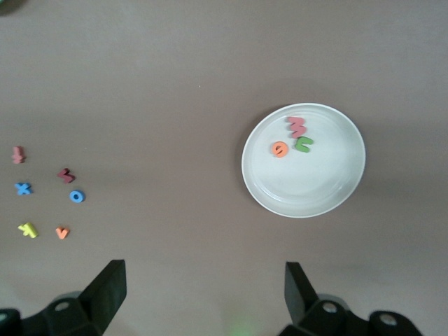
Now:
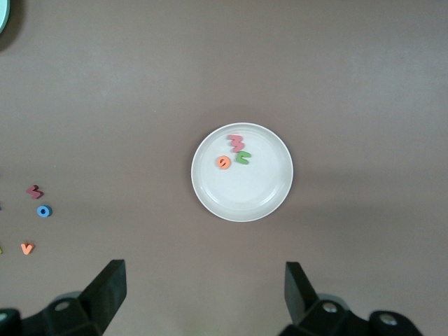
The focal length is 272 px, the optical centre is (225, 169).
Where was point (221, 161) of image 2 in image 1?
[277, 148]
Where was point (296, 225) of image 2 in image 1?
[358, 222]
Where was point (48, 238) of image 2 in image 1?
[83, 224]
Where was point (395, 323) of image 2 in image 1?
on the gripper
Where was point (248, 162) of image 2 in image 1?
[309, 150]
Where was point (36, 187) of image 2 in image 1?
[67, 170]
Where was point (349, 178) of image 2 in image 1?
[432, 172]
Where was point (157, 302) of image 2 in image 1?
[197, 292]
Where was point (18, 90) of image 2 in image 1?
[40, 60]
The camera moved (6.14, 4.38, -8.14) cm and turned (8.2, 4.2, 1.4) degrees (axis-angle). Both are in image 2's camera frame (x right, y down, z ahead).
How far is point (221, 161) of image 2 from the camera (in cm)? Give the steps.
In image 1: (277, 148)
Lens distortion: small
With the camera's turn undone = (277, 148) rotated by (-8.2, -4.2, -1.4) degrees = (256, 186)
Disparity in x = 256 - 221 = 35 px
Pixels from centre = 256 - 225 = 31 px
Depth = (focal length * move right - pixels from centre * move ahead) / disparity = (272 * 6.14 - 31 * (-8.14)) / 35 = (1670.08 - (-252.34)) / 35 = 1922.42 / 35 = 54.9 cm
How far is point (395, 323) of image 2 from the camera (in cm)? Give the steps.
In image 1: it moves with the camera, so can't triangulate
Depth by eye ≈ 9.2 cm
